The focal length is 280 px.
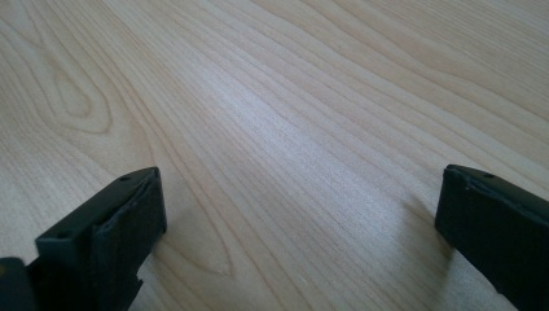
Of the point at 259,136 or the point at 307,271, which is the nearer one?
the point at 307,271

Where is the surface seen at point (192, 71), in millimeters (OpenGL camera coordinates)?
(-37, 38, -127)

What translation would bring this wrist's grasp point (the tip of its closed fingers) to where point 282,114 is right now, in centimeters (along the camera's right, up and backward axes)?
(-0.5, 2.3, -0.4)

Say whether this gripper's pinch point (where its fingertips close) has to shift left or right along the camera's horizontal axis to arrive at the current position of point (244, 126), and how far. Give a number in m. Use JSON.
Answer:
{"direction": "left", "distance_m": 0.021}

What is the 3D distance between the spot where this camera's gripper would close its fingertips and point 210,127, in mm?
39

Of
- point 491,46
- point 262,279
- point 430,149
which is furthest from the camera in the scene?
point 491,46

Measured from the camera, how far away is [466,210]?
0.073 metres

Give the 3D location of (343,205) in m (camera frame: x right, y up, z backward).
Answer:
(0.024, -0.018, -0.099)

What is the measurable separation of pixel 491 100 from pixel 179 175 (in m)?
0.133

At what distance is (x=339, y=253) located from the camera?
3.60 inches

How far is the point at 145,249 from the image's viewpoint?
0.071 meters

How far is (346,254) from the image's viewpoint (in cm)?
9.1

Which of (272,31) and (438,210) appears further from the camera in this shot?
(272,31)

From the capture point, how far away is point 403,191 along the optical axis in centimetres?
10.1

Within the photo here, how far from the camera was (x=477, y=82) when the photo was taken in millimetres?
124

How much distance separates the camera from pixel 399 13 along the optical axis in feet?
0.477

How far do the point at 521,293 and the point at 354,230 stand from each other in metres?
0.043

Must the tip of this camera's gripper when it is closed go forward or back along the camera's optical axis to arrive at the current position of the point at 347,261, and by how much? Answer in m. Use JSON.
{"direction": "back", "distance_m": 0.022}

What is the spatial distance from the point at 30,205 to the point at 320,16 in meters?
0.149

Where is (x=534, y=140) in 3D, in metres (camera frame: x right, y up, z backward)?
(0.103, 0.006, -0.111)

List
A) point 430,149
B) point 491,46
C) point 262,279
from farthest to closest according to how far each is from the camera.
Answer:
point 491,46 → point 430,149 → point 262,279

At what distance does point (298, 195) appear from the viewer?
10.0cm

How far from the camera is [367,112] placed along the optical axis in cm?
11.7

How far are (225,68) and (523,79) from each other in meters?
0.134

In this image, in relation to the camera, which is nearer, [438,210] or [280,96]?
[438,210]

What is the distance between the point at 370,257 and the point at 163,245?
0.068 metres

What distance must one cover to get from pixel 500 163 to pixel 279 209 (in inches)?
3.39
